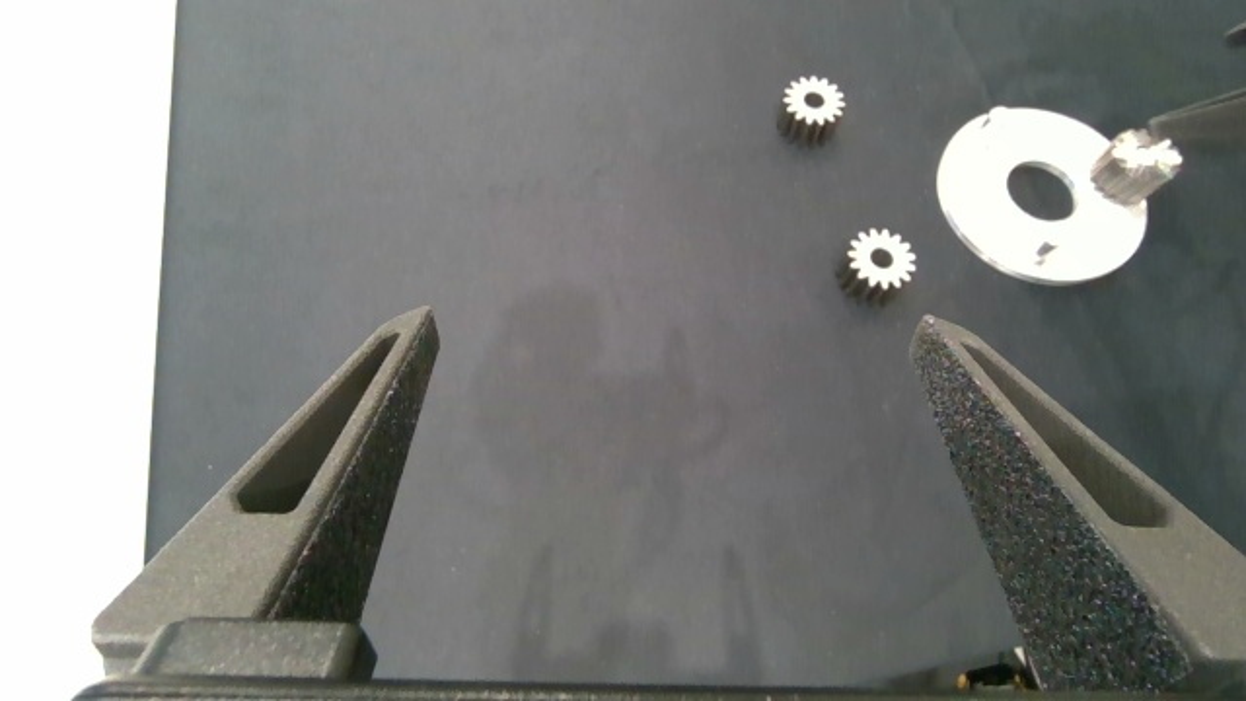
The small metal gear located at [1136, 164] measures 4 centimetres across.
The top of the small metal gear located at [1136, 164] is 4 centimetres above the work surface.
